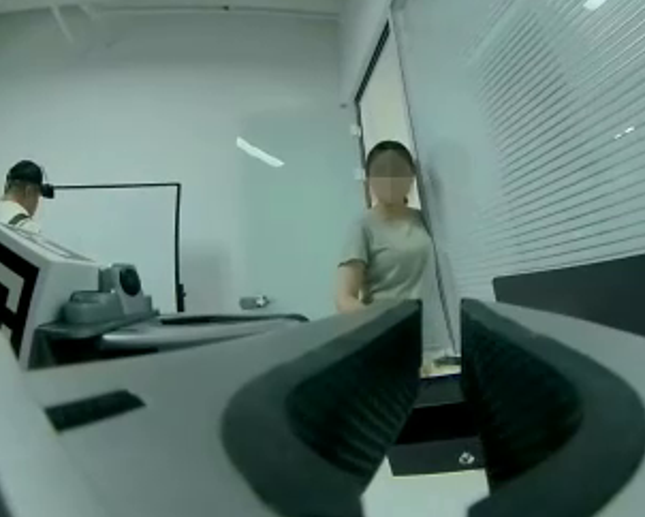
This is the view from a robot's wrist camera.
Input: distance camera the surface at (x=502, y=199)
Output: Around 73.5 centimetres.
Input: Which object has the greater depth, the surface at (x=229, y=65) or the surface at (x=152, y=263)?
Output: The surface at (x=229, y=65).
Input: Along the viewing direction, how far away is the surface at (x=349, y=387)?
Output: Around 8.3 centimetres.
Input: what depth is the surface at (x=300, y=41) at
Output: Around 232.4 centimetres.
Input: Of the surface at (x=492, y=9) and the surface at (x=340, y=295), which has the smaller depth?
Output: The surface at (x=492, y=9).
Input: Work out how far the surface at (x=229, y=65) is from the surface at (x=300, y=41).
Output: Around 60.6 centimetres.
